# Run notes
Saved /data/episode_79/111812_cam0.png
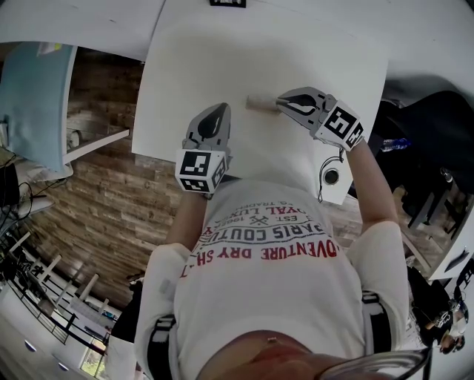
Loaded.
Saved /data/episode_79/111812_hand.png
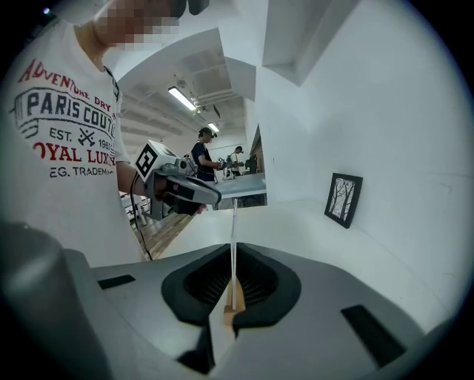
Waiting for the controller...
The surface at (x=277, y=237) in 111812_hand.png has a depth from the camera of 0.31 m.
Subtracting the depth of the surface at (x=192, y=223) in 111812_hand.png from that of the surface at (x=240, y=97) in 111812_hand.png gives 2.38 m.
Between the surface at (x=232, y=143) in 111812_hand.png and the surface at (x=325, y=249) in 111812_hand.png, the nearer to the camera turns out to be the surface at (x=325, y=249) in 111812_hand.png.
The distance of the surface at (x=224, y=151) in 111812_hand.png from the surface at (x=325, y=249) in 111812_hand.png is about 4.45 m.
